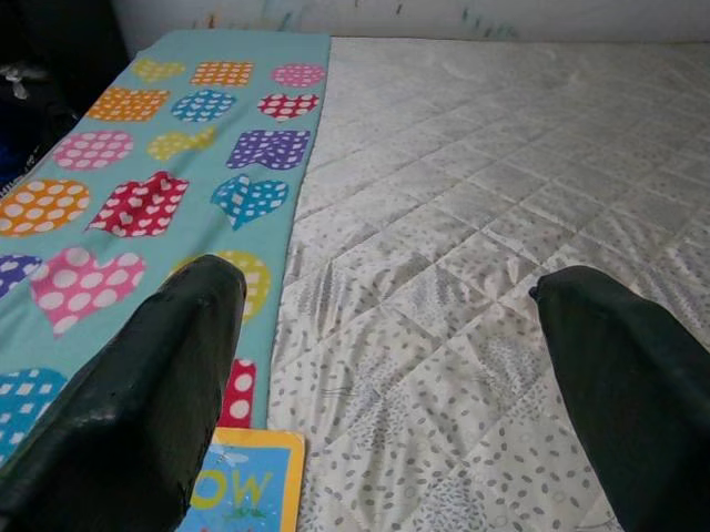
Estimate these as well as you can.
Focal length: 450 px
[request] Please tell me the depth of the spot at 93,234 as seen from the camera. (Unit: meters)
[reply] 0.619 meters.
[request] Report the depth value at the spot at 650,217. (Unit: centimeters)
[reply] Estimated at 67.8 centimeters.
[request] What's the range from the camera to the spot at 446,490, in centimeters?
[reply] About 39.2 centimeters from the camera.
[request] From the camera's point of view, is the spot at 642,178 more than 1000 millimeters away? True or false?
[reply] false
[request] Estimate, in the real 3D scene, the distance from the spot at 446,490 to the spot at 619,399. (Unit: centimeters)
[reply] They're about 36.6 centimeters apart.
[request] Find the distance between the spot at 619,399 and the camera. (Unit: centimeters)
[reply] 7.3 centimeters or so.
